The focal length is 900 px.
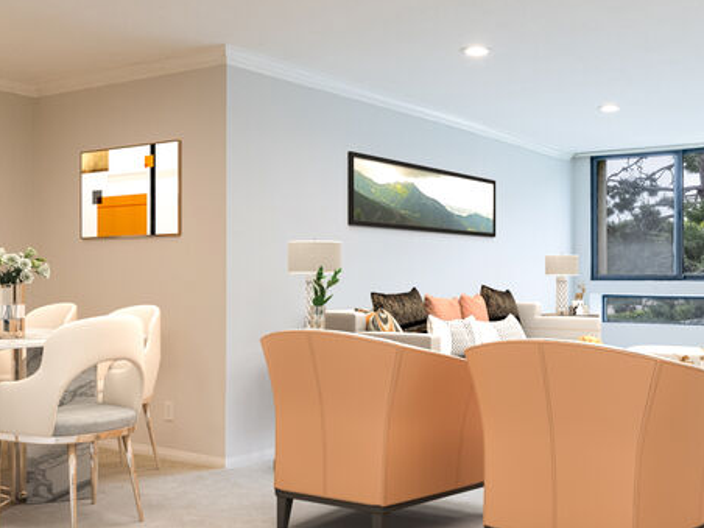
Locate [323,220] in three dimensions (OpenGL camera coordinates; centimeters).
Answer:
(-18, 30, -637)

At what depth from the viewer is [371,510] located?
373 centimetres

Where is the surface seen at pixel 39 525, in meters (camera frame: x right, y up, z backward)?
(-1.40, -1.20, -4.34)

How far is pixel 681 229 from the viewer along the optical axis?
357 inches

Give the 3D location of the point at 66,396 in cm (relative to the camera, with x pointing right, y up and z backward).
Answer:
(-139, -66, -471)

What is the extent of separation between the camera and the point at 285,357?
390 cm

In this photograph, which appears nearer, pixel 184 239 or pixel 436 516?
pixel 436 516

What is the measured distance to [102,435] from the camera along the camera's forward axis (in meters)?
4.22

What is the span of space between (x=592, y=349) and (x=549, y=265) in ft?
18.7

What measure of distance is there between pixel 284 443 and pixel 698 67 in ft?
12.1

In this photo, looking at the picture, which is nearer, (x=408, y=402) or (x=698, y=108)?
(x=408, y=402)

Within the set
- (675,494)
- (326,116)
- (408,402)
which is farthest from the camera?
(326,116)

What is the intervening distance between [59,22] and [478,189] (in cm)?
401

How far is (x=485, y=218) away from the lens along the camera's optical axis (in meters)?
8.17

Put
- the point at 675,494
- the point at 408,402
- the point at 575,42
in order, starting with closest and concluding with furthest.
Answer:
1. the point at 675,494
2. the point at 408,402
3. the point at 575,42

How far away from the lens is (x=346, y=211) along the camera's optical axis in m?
6.56

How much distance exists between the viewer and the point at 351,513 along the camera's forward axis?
4.40 metres

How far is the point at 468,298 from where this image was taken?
7.47m

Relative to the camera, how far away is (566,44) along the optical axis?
17.4 ft

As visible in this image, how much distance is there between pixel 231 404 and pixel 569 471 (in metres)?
2.98

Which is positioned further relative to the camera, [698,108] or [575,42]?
[698,108]

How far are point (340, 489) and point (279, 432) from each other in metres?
0.41

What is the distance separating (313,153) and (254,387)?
1645 mm
